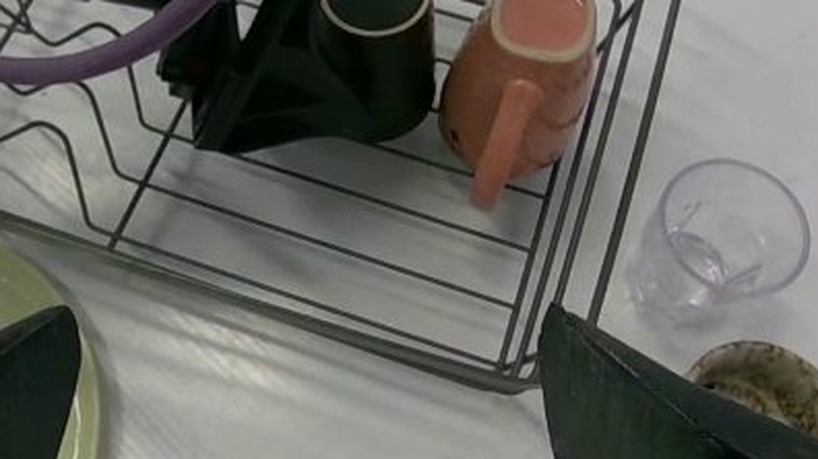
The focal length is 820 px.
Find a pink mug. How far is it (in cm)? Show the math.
Location: (517, 92)
Edges: (457, 60), (579, 121)
Size in pixels = sqrt((579 - 457)**2 + (121 - 60)**2) = 136 px
Real size ~ 6.1 cm
Depth = focal length * real size / size in pixels = 820 * 6.1 / 136 = 36.8 cm
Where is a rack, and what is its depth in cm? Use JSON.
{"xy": [362, 247], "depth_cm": 41.5}
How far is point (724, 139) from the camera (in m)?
0.443
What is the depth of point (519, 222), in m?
0.422
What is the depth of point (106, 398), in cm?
38.4
